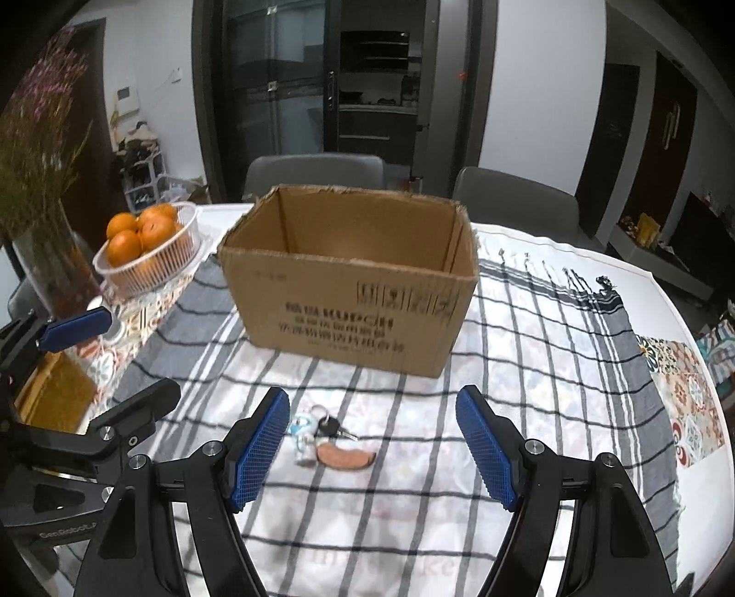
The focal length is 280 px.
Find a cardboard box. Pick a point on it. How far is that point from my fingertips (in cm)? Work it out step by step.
Where the fingertips would meet: pixel (374, 394), depth ≈ 12.9 cm
Cardboard box: pixel (368, 278), depth ≈ 21.8 cm
Ahead = object depth - fingertip depth = 21.8 - 12.9 = 8.9 cm
Right of the fingertips ≈ -0.4 cm
Down from the fingertips ≈ -6.5 cm
Distance = √(ahead² + right² + down²) = √(8.9² + (-0.4)² + (-6.5)²) = 11.0 cm
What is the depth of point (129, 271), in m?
0.35
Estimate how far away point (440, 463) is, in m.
0.24
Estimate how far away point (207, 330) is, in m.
0.34
